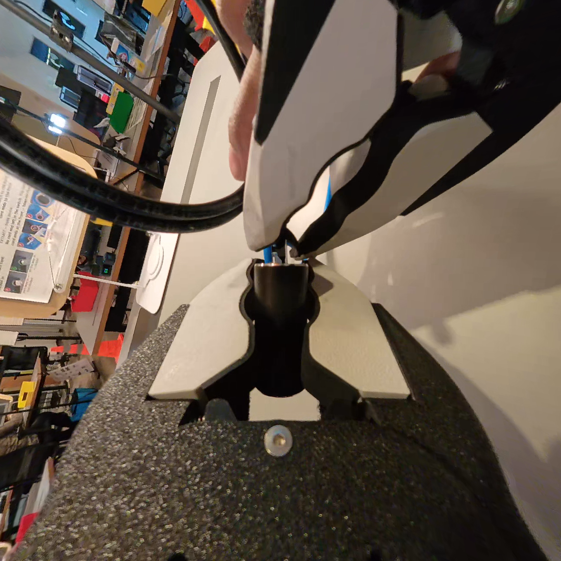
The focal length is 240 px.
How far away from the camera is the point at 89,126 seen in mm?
2288

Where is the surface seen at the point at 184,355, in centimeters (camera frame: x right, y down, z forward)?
(-3.0, 2.3, 7.2)

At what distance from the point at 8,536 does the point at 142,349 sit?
19.531ft

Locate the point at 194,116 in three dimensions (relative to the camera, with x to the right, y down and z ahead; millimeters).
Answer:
(-220, -418, 600)

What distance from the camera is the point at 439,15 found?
6.4 centimetres

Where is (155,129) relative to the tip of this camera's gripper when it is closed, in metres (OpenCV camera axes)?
(-0.876, -1.055, 1.511)

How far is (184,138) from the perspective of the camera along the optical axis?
0.62 metres

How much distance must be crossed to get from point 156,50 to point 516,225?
240.9 cm

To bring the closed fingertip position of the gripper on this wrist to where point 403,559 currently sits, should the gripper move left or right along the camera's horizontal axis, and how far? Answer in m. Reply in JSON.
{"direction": "right", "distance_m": 0.019}

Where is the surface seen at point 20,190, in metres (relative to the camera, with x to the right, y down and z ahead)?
(-0.483, -0.167, 0.437)

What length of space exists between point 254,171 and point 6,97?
1887mm

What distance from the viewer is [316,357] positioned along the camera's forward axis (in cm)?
7.2

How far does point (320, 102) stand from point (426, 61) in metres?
0.04

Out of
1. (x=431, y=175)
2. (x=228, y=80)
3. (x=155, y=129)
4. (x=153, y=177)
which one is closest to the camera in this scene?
(x=431, y=175)

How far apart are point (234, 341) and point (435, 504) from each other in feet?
0.19

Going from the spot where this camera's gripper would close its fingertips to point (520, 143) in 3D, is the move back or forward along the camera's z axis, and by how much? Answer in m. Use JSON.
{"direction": "forward", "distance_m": 0.022}

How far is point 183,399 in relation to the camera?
6.1 cm

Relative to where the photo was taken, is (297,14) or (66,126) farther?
(66,126)

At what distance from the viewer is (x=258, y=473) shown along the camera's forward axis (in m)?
0.04

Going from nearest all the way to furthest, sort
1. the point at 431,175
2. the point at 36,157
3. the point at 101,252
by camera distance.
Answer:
the point at 36,157 → the point at 431,175 → the point at 101,252

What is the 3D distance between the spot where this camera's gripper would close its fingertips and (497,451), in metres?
0.18

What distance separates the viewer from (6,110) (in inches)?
44.48

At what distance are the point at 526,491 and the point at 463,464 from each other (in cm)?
15.6

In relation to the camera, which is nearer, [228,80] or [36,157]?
[36,157]

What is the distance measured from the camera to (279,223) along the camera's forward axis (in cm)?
9.7

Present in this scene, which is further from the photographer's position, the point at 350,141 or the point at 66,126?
the point at 66,126

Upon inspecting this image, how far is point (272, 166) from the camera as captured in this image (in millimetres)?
77
